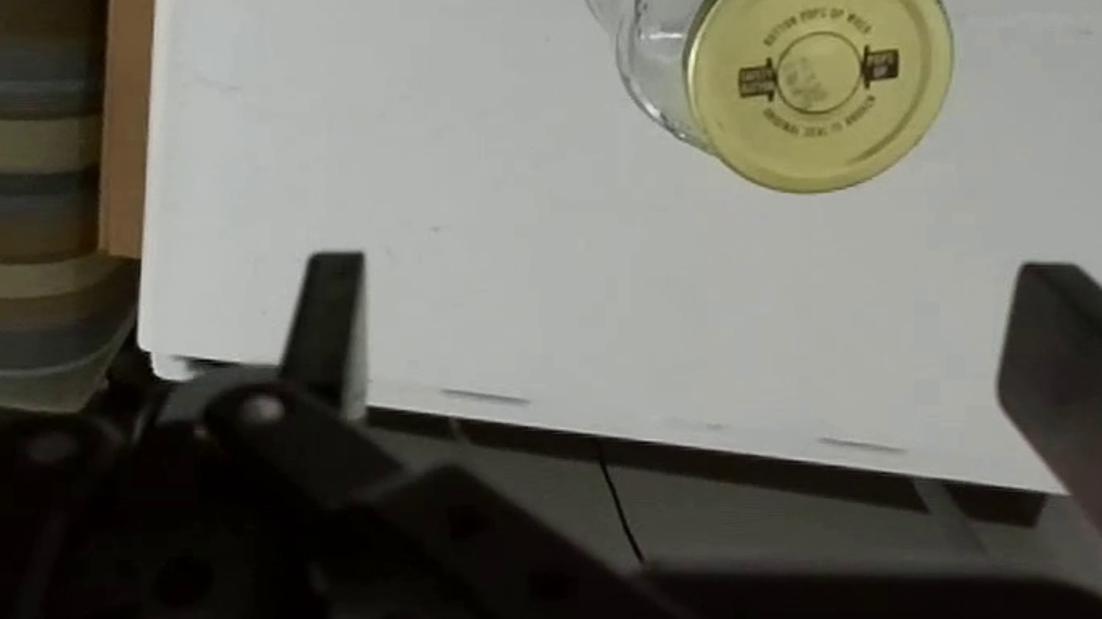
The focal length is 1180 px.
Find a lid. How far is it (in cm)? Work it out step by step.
Position in the image: (822, 45)
Edge pixels: (687, 67), (951, 67)
Size in the image = 951 - 687 = 264 px
True size: about 6.7 cm
Distance = focal length * true size / size in the image = 1180 * 6.7 / 264 = 29.9 cm
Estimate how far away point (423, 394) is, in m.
0.541
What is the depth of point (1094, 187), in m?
0.499
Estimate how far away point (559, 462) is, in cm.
112.2
